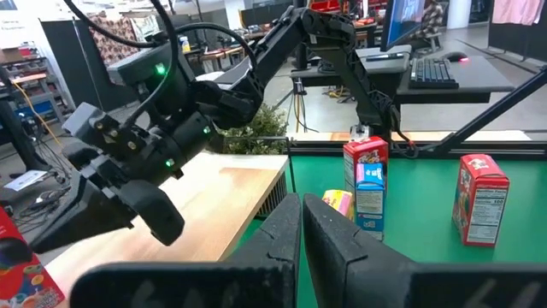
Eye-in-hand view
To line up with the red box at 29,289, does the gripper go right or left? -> left
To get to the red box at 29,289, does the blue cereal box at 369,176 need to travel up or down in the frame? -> down
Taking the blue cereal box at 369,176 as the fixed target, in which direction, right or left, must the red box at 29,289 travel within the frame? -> right
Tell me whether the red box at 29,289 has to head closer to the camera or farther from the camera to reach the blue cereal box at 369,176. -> farther
